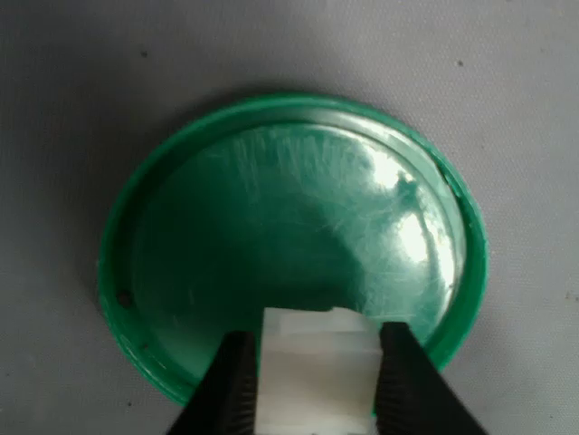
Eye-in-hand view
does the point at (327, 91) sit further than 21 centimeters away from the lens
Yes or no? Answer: no
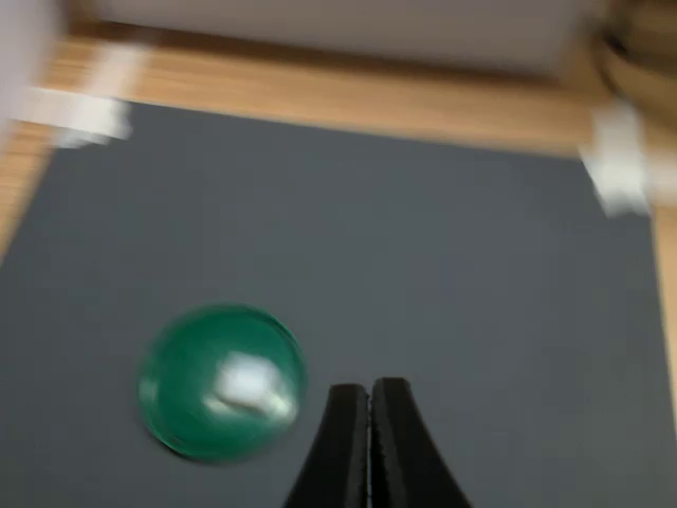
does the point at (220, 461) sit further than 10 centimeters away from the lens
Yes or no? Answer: yes
